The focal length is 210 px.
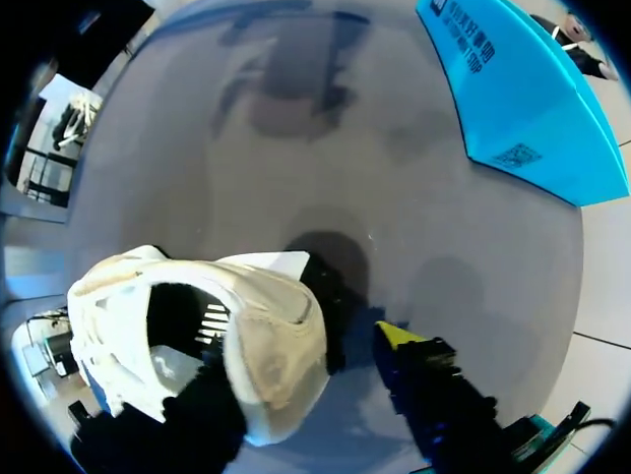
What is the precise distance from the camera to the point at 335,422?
14.8 centimetres

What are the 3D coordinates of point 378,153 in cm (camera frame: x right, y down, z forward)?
(5.2, -7.1, 16.5)

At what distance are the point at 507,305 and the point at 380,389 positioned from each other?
15.8 cm

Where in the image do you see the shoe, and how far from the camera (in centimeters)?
(245, 320), 6.4 centimeters

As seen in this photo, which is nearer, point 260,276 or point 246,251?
point 260,276

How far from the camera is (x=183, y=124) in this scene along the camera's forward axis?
0.178 metres

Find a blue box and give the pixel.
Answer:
(518, 96)

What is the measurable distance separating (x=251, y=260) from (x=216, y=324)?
5.2cm

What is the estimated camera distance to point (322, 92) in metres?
0.173

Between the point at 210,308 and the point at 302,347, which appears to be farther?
the point at 210,308

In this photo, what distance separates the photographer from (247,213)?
166 millimetres

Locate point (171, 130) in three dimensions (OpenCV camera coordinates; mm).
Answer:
(-165, -120, 179)

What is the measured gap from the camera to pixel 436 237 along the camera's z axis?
0.158 m

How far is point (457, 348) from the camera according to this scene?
5.84 inches

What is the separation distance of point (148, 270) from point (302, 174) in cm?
12.9

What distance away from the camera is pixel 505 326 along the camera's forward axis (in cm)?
14.6

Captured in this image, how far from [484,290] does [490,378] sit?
120 mm

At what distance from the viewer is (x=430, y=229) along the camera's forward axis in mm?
158

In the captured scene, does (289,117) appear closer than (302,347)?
No
